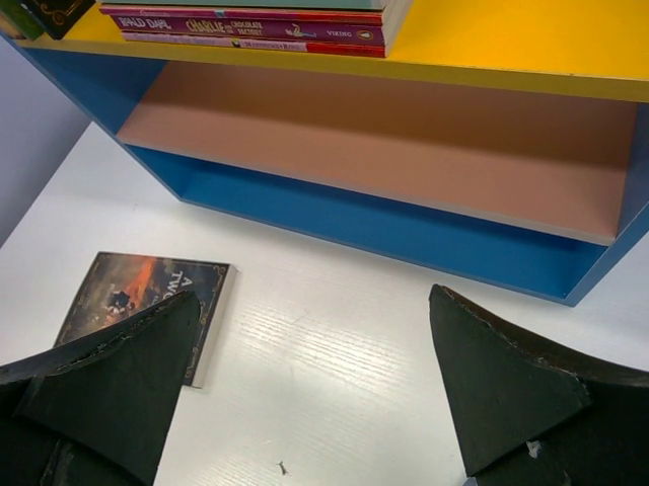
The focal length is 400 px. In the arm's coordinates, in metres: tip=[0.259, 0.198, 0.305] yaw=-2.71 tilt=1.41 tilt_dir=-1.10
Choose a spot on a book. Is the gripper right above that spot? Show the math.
Book: pixel (123, 284)
Where the gripper would land: (399, 408)
Offset right in the picture ~ -0.330 m
Offset up in the picture ~ 0.159 m
Picture right, in the arm's axes = (cos(yaw), sin(yaw)) = (cos(-2.71), sin(-2.71)) = (-0.908, -0.418)
Picture up, in the arm's axes = (-sin(yaw), cos(yaw)) = (0.418, -0.908)
Move = offset right * picture right + offset up * picture up = -0.330 * (-0.908, -0.418) + 0.159 * (0.418, -0.908) = (0.366, -0.006) m
Target = tip + move = (0.259, 0.198) + (0.366, -0.006) = (0.625, 0.192) m
Distance to move = sqrt(0.366**2 + (-0.006)**2) = 0.366 m
Lined up (within 0.02 m)? 0.366 >= 0.02, so no
